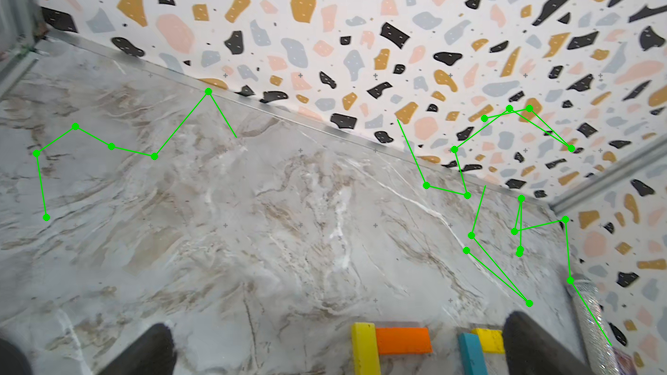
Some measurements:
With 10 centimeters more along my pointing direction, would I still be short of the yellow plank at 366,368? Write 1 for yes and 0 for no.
1

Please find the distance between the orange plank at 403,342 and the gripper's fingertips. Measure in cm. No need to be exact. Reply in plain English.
Right now, the orange plank at 403,342 is 39 centimeters from the gripper tips.

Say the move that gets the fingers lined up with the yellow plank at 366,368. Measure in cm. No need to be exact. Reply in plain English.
The gripper is lined up with the yellow plank at 366,368 once it moves 5 centimeters to the right and 30 centimeters down.

